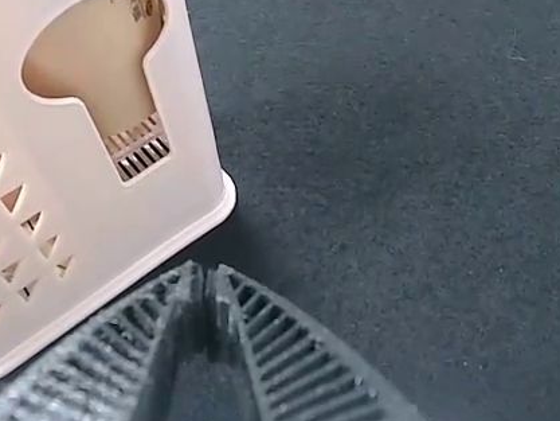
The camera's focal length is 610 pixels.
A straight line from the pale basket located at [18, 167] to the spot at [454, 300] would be 161 millimeters long.
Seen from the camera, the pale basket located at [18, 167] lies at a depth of 183 millimeters.
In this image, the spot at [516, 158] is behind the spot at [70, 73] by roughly 87 millimeters.
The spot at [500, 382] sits 219 millimeters from the camera.
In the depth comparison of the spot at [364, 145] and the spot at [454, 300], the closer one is the spot at [454, 300].
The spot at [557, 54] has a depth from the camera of 294 millimeters.
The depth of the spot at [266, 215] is 262 millimeters.
